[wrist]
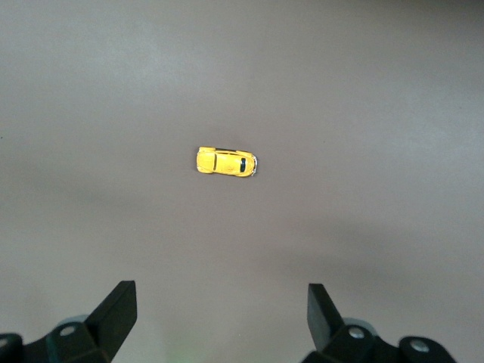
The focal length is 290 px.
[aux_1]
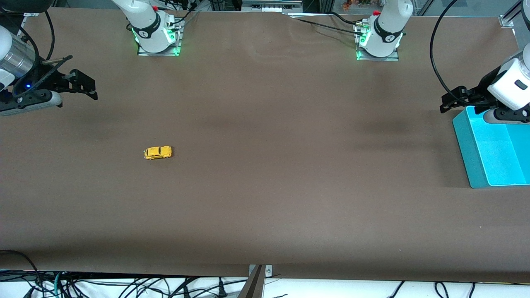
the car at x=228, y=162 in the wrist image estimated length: 11.1 centimetres
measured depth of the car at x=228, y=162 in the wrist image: 51.7 centimetres
